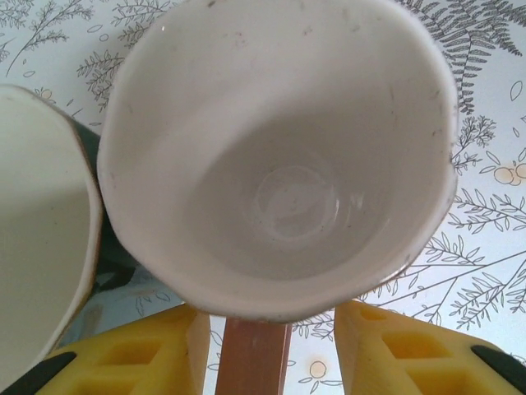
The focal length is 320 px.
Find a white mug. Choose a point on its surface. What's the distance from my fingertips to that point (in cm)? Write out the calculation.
Where the fingertips would meet: pixel (271, 315), depth ≈ 9.4 cm
White mug: pixel (276, 174), depth ≈ 15.3 cm
Ahead = object depth - fingertip depth = 15.3 - 9.4 = 5.9 cm
Right of the fingertips ≈ 0.3 cm
Down from the fingertips ≈ -4.5 cm
Total distance = sqrt(ahead^2 + right^2 + down^2) = sqrt(5.9^2 + 0.3^2 + (-4.5)^2) = 7.4 cm
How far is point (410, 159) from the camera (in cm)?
7.8
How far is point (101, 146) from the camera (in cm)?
7.6
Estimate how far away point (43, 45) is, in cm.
22.7
